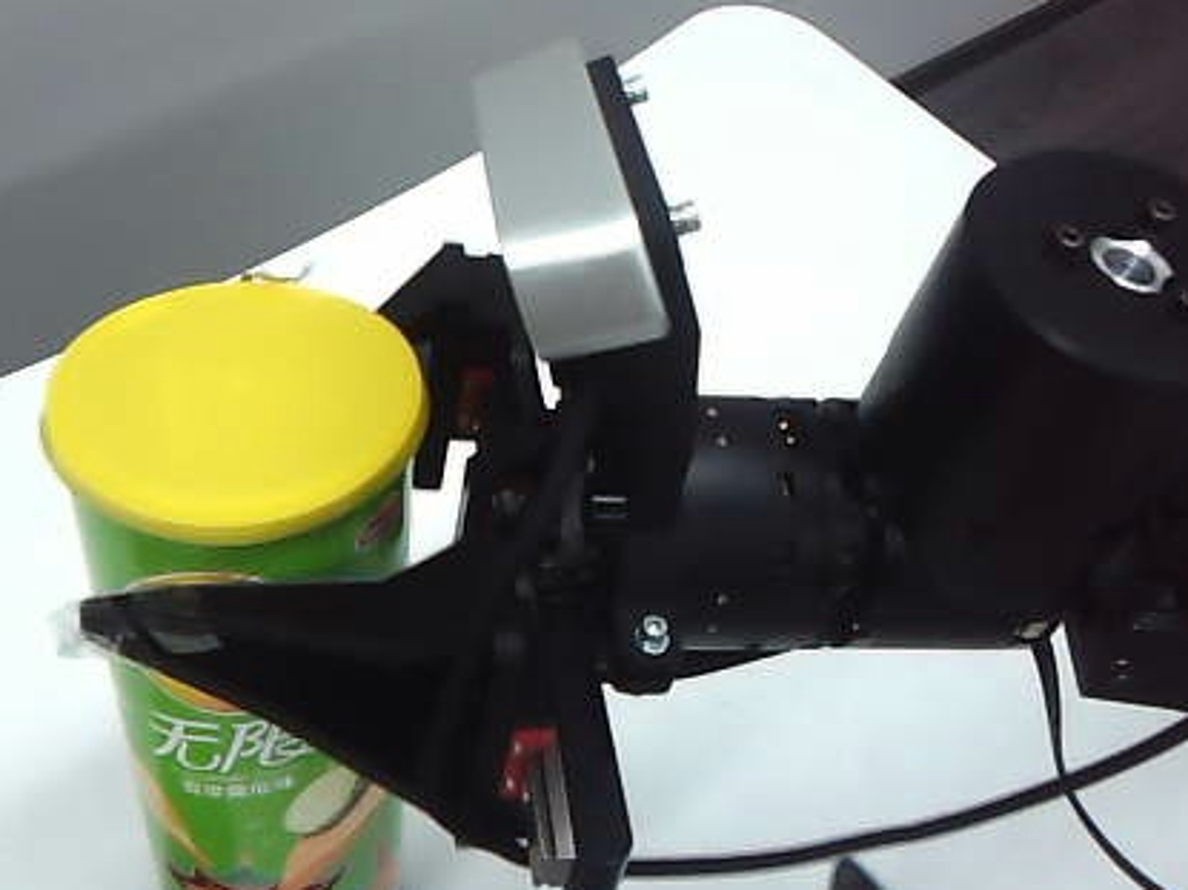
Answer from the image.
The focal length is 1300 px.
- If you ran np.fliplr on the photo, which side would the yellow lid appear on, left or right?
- Right
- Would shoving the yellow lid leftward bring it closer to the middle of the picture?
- No
